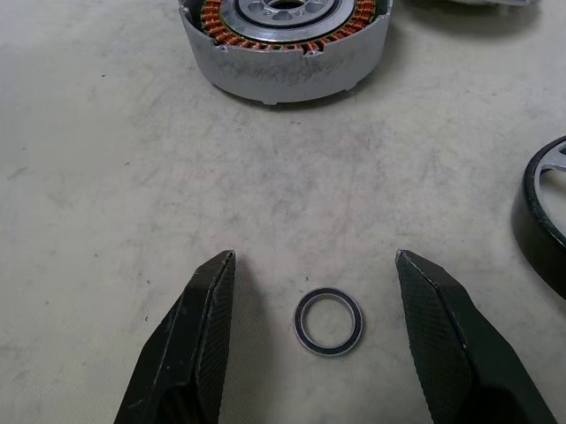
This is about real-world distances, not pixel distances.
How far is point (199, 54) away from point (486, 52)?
124mm

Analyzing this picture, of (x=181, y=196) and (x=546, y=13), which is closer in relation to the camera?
(x=181, y=196)

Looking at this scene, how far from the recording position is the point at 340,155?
5.05 inches

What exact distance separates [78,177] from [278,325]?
0.094 m

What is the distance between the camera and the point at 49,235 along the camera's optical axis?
0.389 ft

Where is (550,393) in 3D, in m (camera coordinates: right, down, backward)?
(0.067, 0.045, -0.085)

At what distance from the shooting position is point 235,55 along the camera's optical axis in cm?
12.4

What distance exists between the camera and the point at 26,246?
117 mm

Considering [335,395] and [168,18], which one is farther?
[168,18]

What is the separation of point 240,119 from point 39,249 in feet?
0.281

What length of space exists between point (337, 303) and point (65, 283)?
8.4cm

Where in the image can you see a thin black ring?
(327,322)

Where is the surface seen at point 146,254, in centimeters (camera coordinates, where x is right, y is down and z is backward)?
(-4.2, 1.4, -11.3)

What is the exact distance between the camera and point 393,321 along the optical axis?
9.7 centimetres

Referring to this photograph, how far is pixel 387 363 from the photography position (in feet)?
0.299

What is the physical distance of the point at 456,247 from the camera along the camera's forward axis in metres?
0.107

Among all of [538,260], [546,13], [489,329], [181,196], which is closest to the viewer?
[489,329]

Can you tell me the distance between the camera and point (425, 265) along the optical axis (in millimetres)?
94
